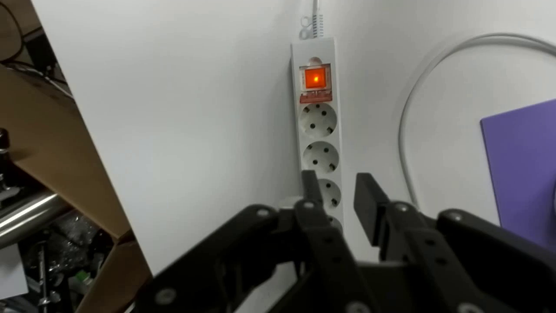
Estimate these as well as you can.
Depth estimate for the strip @ (319,139), please. Measure in millimetres. Digits only.
349

Depth estimate for point (448,175), please. Measure in millimetres. Digits only.
368

Depth estimate for point (388,116), please. Measure in millimetres. Digits only.
367

Depth estimate for point (200,165), please. Measure in millimetres. Digits only.
410

